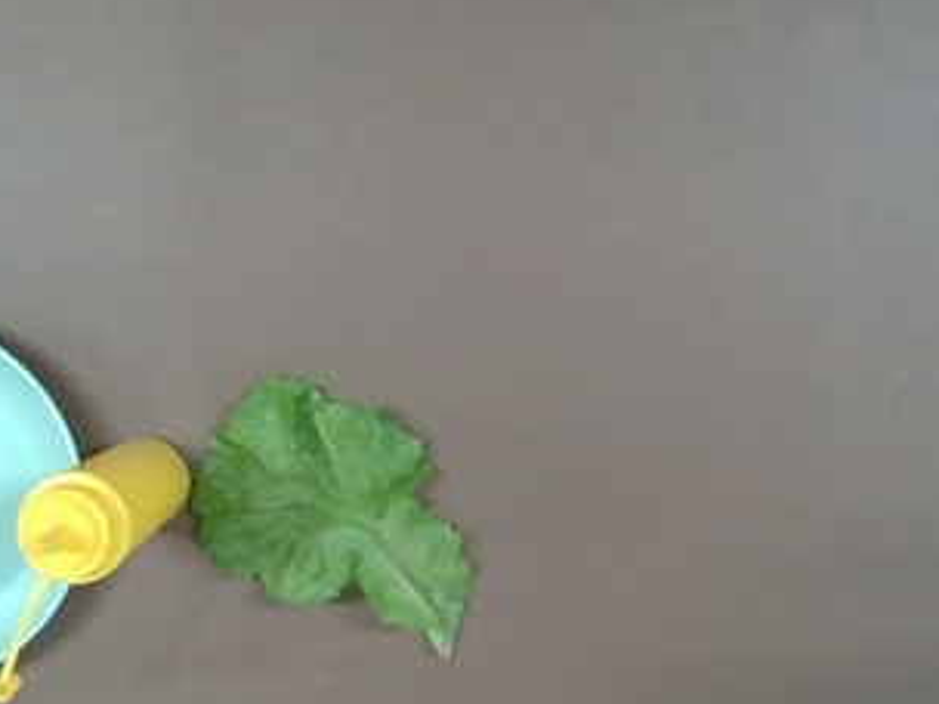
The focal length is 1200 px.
Query: If this photo were mirrored horizontally, which would appear on the left, the leaf or the yellow squeeze bottle @ [88, 514]?
Result: The leaf.
Query: A person facing the same way as the camera: which side of the leaf is the yellow squeeze bottle @ [88, 514] on for them, left or right?
Result: Left.
